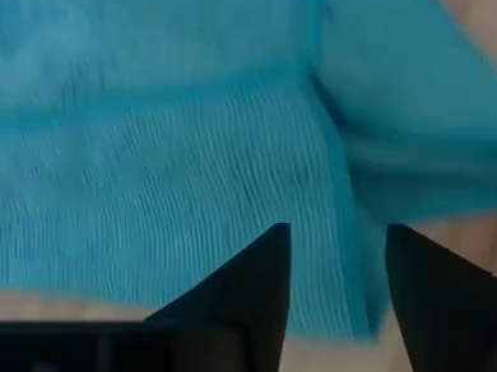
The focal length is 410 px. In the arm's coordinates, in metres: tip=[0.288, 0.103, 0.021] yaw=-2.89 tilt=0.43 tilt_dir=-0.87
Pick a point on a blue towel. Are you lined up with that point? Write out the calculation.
Blue towel: pixel (171, 94)
Spot straight below the gripper: (353, 241)
Offset right in the image ≈ -0.062 m
Offset up in the image ≈ 0.049 m
Image right, in the arm's axes = (cos(yaw), sin(yaw)) = (cos(-2.89), sin(-2.89)) = (-0.969, -0.249)
Image up, in the arm's axes = (-sin(yaw), cos(yaw)) = (0.249, -0.969)
Move = offset right · image right + offset up · image up = -0.062 · (-0.969, -0.249) + 0.049 · (0.249, -0.969) = (0.072, -0.032) m
New position = tip + move = (0.288, 0.103) + (0.072, -0.032) = (0.360, 0.071) m
Length of the move = √(0.072² + (-0.032)²) = 0.079 m
Lined up (within 0.02 m)? 0.079 ≥ 0.02, so no
